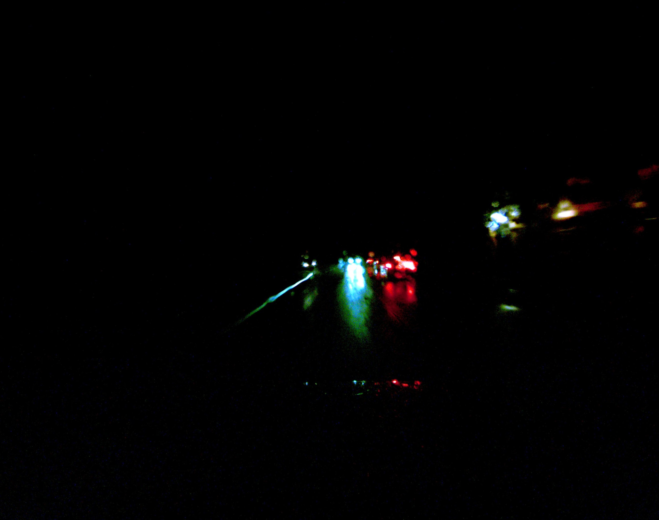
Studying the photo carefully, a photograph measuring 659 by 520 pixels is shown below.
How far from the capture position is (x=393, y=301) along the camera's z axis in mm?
8388

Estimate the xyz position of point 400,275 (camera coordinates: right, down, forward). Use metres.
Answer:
(4.74, 0.86, 15.66)

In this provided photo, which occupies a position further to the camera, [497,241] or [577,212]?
[497,241]

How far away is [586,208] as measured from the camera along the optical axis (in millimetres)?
15888

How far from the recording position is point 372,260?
1353 inches

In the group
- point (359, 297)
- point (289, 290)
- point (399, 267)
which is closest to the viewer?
point (359, 297)

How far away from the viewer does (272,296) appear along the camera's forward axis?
10.3 m

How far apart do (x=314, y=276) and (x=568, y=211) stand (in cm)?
1999

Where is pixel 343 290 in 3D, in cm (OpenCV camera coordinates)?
(66, 142, 1168)

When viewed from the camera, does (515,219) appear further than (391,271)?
Yes

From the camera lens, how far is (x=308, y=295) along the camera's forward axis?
1113 centimetres

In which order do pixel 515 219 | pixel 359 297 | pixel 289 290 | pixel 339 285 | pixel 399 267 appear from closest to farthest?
1. pixel 359 297
2. pixel 289 290
3. pixel 339 285
4. pixel 399 267
5. pixel 515 219

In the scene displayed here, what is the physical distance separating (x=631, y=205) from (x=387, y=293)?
18.4 metres

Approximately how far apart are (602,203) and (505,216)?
6.46 metres

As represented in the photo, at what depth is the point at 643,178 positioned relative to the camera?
14.9 meters

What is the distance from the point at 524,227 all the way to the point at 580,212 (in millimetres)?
3205

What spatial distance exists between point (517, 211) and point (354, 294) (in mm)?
16473

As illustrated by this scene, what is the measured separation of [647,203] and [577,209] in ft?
10.6

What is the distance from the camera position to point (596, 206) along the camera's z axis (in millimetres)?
15604

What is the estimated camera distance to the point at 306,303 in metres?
9.02

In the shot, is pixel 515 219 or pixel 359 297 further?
pixel 515 219

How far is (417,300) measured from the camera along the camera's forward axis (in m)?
8.40

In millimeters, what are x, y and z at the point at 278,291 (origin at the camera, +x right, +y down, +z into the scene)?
(-2704, 1483, 11911)
